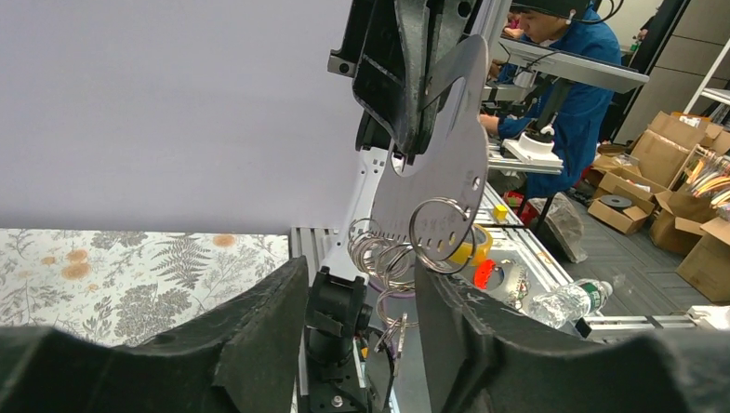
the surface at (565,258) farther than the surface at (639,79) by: 5.2 feet
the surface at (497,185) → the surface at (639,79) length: 2.0 feet
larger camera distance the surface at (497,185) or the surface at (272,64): the surface at (497,185)
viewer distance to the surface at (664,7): 11.6 feet
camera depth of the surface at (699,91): 11.1 feet
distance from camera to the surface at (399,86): 0.7 feet
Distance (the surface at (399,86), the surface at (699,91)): 14.3 feet
